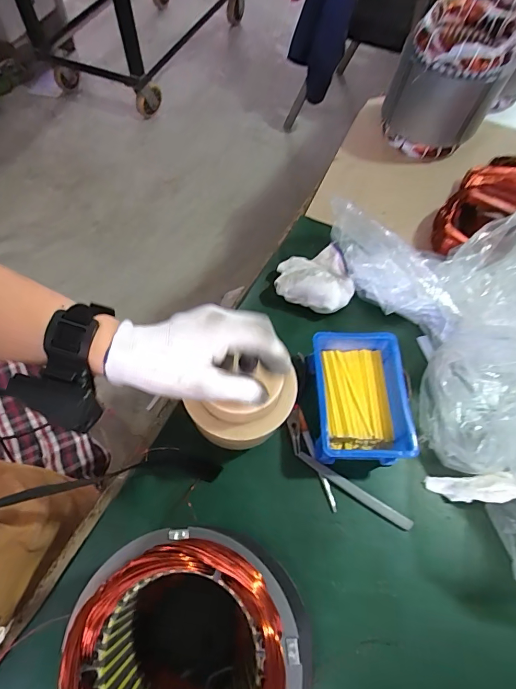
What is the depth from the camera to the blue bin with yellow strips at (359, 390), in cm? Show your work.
Edges: (380, 332), (380, 465)
Actual size across the view ≈ 15.3 cm
Size in pixels = 465 − 332 = 133 px
Focal length ≈ 400 px
Distance = focal length × actual size / size in pixels = 400 × 15.3 / 133 = 46.0 cm
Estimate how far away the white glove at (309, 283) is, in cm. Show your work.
Edges: (276, 293), (346, 268)
Actual size across the view ≈ 10.1 cm
Size in pixels = √((346 − 276)² + (293 − 268)²) = 74 px
Distance = focal length × actual size / size in pixels = 400 × 10.1 / 74 = 54.6 cm
